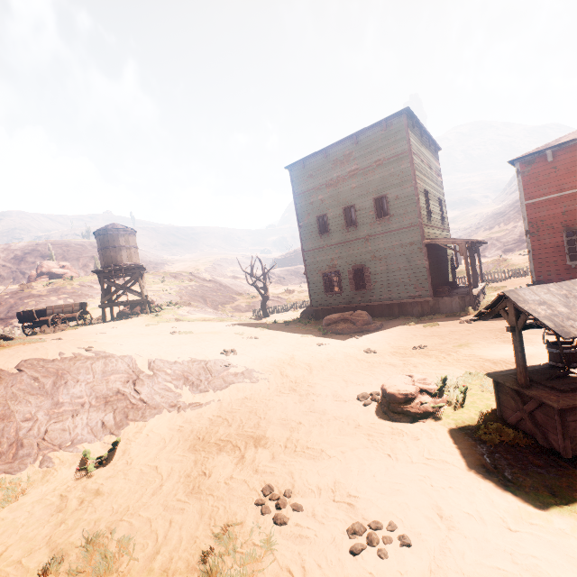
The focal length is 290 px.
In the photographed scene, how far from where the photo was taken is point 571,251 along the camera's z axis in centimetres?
1309

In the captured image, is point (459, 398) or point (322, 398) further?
point (322, 398)

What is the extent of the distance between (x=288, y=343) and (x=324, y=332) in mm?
2598

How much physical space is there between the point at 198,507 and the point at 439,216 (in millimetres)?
20752

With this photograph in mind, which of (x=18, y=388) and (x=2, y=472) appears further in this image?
(x=18, y=388)

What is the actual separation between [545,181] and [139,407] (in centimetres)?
1855

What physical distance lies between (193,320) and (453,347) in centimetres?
1660

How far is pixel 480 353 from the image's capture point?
8680mm

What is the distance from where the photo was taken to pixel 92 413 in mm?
7066

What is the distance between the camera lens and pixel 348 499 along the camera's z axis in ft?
13.0

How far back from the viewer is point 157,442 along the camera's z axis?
21.2ft

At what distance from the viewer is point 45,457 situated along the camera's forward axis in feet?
19.8

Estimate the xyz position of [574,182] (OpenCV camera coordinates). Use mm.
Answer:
(12503, -4627, 12602)

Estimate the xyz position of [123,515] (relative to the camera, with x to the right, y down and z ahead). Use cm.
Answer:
(-248, 340, 433)

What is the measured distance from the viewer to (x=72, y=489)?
5168 millimetres

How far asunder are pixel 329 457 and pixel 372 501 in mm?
1185

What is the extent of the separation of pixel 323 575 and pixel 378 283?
15.7 meters

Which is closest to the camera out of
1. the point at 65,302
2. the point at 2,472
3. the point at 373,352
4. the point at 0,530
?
the point at 0,530

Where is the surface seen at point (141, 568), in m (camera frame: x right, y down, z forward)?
(-1.75, 3.32, 3.42)

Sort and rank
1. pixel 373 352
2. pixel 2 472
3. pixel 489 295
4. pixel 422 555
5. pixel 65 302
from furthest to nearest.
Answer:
pixel 65 302 → pixel 489 295 → pixel 373 352 → pixel 2 472 → pixel 422 555

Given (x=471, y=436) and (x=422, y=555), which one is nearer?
(x=422, y=555)

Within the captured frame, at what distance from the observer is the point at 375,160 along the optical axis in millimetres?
16688

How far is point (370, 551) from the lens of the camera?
3158mm
